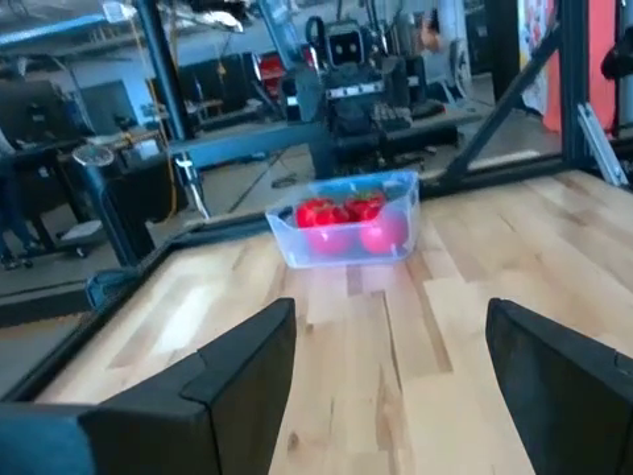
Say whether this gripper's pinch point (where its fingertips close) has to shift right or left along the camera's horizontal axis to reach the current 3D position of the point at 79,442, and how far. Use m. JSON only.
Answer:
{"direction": "left", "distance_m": 0.040}

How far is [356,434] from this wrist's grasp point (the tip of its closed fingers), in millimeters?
229

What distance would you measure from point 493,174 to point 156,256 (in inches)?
23.33

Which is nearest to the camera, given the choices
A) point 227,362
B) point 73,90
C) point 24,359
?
point 227,362

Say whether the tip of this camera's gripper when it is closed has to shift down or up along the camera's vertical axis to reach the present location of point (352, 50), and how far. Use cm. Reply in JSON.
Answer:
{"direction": "up", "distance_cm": 26.2}

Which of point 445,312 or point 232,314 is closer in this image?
point 445,312

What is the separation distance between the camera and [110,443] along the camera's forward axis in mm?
40

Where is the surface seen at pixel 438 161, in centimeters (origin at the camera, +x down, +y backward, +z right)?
(-19.8, -109.6, 32.0)

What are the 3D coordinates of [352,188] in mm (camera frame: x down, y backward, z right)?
(-75, -647, 56)

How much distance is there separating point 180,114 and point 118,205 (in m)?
0.597

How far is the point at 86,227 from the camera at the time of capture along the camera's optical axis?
407.5cm

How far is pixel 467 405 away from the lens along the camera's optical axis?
0.978 feet

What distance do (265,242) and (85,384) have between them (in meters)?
0.344

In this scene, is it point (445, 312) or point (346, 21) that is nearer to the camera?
point (445, 312)

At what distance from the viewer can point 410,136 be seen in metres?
1.063

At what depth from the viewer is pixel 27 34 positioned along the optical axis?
14.469ft

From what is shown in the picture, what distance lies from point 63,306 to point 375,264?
3115 mm

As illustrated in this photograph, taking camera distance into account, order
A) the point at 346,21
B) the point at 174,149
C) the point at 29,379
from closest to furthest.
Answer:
the point at 29,379 < the point at 346,21 < the point at 174,149

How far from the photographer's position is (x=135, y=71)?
4685 millimetres

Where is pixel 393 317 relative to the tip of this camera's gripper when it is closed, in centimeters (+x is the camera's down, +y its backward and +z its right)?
(6.0, -31.9, 5.9)

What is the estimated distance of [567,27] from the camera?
0.619 meters

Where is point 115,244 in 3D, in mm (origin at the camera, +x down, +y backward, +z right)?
(27, -1615, -725)

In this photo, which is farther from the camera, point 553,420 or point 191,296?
point 191,296

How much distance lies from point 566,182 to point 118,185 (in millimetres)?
1427

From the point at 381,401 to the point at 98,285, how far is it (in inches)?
19.85

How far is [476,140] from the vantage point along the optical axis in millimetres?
693

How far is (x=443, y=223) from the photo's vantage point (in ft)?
2.027
